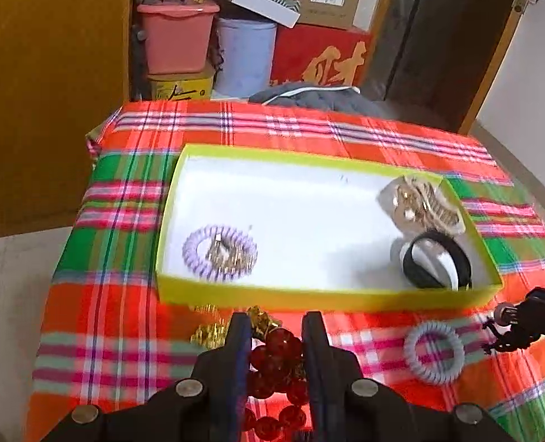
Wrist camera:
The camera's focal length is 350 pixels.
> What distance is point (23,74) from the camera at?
510 mm
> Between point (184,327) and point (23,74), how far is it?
644 mm
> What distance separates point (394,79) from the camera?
1816 mm
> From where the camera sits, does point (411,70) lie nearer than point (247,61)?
no
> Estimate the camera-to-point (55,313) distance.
198 mm
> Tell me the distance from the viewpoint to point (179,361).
196 mm
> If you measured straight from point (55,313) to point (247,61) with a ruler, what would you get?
959 mm
